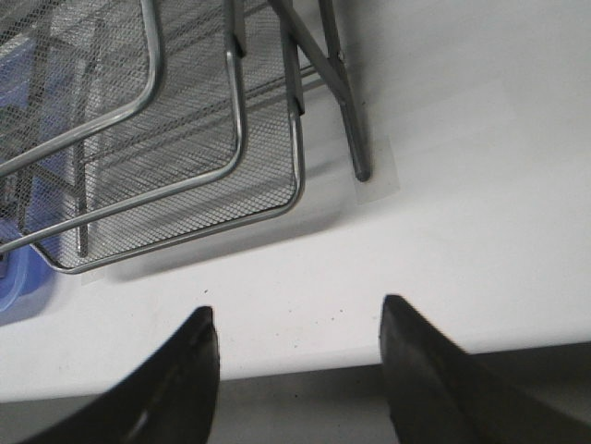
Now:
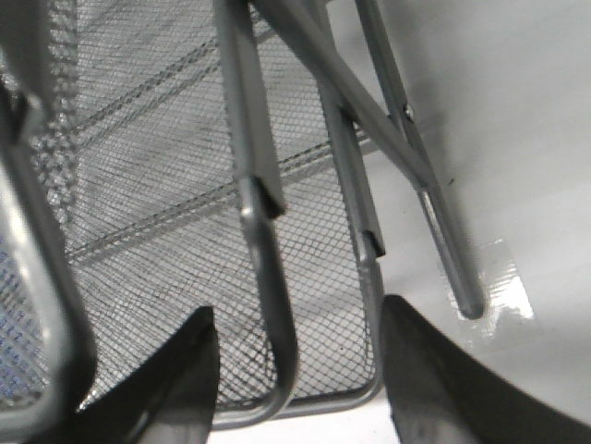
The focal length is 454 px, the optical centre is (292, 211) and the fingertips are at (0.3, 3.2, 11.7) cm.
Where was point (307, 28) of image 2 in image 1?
out of view
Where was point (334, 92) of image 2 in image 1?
[286, 24]
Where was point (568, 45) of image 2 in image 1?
[440, 23]
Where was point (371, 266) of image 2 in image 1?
[296, 120]
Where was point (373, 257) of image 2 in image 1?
[297, 115]
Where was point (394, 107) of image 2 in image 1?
[331, 52]
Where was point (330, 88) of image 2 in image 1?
[283, 21]
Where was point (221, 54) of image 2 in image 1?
out of view
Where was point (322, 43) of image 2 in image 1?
out of view
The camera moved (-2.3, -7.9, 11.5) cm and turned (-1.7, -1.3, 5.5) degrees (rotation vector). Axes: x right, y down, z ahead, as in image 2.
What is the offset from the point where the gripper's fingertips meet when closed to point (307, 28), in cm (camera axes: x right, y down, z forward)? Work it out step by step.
In image 1: out of view, so can't triangulate
Depth by eye ≈ 12.5 cm
Right of the camera = (x - centre x) × depth / focal length = (307 - 292) × 12.5 / 454 = 0.4 cm
Down from the camera = (y - centre y) × depth / focal length = (28 - 211) × 12.5 / 454 = -5.0 cm
Offset = (right, down, depth) - fingertips = (0.4, -5.0, 12.5) - (0.3, 3.2, 11.7) = (0.1, -8.2, 0.8) cm
If I closed now, would that point be between the fingertips? no
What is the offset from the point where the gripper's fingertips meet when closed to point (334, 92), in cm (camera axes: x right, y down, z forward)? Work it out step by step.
In image 1: (286, 24)
Lens distortion: small
Without the rotation = (286, 24) rotated by (1.7, 1.3, -5.5) degrees = (278, 9)
Shift in y = 9 - 92 = -83 px
Pixels from centre = 9 - 211 = -202 px
Depth = (focal length × move down - pixels from centre × move ahead) / shift = (454 × (-7.9) - (-202) × 11.5) / (-83) = (-3586.6 - (-2323)) / (-83) = -1263.6 / (-83) = 15.2 cm
Right of the camera = (x - centre x) × depth / focal length = (334 - 292) × 15.2 / 454 = 1.4 cm
Down from the camera = (y - centre y) × depth / focal length = (92 - 211) × 15.2 / 454 = -4.0 cm
Offset = (right, down, depth) - fingertips = (1.4, -4.0, 15.2) - (0.3, 3.2, 11.7) = (1.1, -7.2, 3.5) cm
If I closed now, would that point be between the fingertips? no
